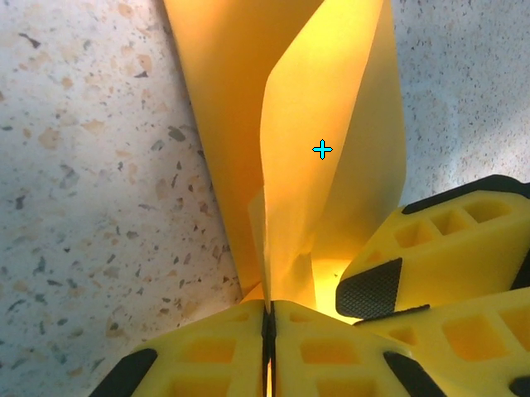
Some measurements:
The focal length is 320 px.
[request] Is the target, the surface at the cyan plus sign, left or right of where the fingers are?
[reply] Right.
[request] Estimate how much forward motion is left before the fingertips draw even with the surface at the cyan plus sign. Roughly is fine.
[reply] 4 cm.
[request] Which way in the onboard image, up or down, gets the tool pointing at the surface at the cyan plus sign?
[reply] Up.
